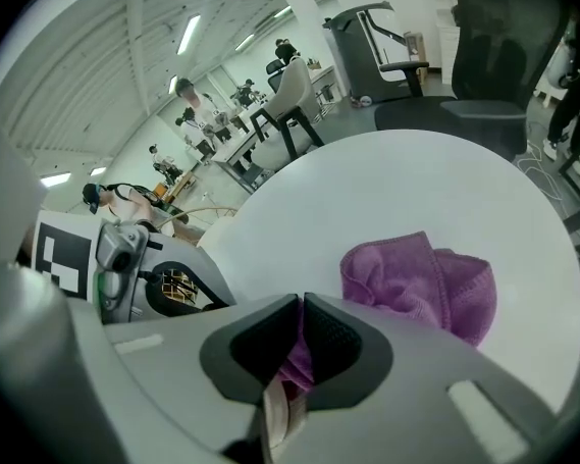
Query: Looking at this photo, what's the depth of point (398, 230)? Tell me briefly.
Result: Point (398, 230) sits about 13.2 cm away.
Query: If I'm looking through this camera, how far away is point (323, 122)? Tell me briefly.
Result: 162.3 cm.
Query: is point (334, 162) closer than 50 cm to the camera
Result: Yes
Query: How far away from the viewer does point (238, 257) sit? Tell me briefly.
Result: Roughly 24.8 cm from the viewpoint.
